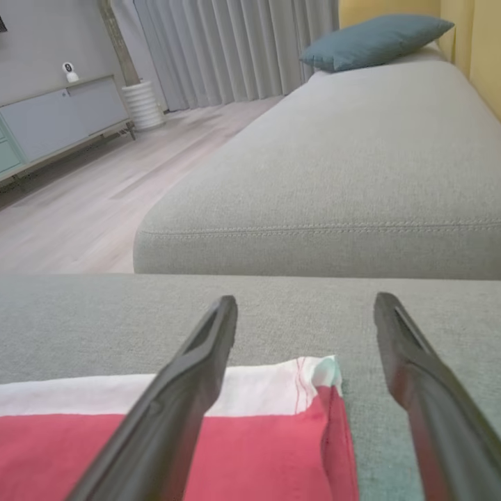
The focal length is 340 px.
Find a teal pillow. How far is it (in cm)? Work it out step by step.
Location: (363, 46)
Opposite edges: (308, 64), (443, 19)
Span in pixels = sqrt((443 - 308)^2 + (64 - 19)^2) = 142 px
Physical span ≈ 54.3 cm
Depth = focal length * physical span / span in pixels = 340 * 54.3 / 142 = 130.0 cm
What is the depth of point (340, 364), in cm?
17.5
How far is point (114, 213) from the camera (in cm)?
150.7
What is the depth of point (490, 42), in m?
0.775
